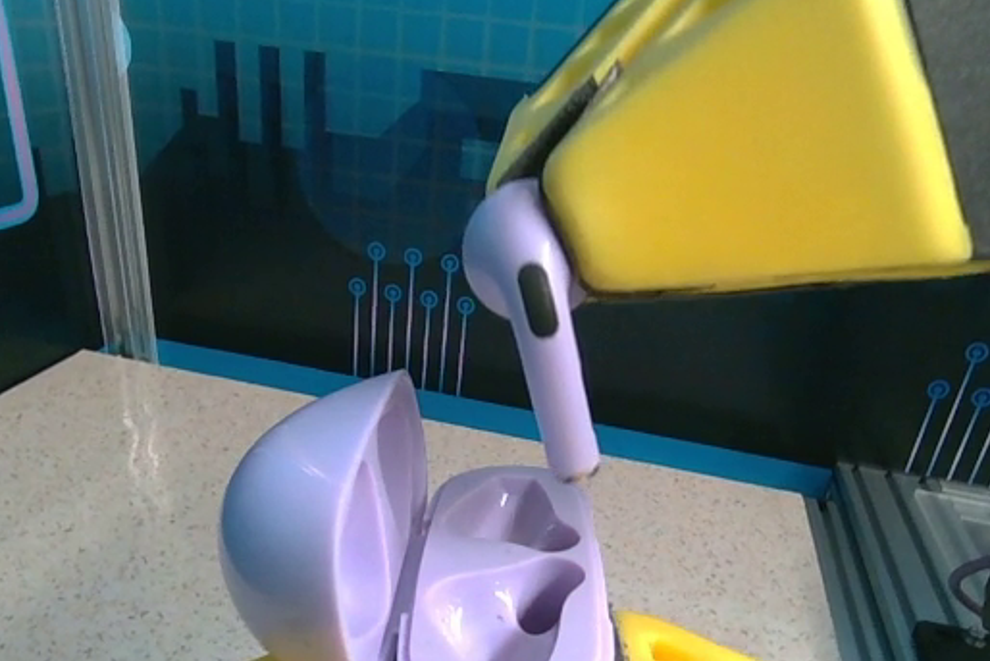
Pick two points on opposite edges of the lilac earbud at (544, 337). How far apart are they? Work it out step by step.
Actual size ≈ 3.2 cm
Edge pixels: (489, 199), (595, 466)
Size in the image = √((595 - 489)² + (466 - 199)²) = 287 px
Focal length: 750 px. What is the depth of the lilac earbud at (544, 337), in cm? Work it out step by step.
Distance = focal length × actual size / size in the image = 750 × 3.2 / 287 = 8.4 cm
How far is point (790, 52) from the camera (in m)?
0.068
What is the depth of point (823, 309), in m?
0.643
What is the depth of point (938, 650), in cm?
47.1
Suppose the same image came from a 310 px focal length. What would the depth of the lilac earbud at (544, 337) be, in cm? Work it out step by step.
Distance = focal length × actual size / size in the image = 310 × 3.2 / 287 = 3.5 cm
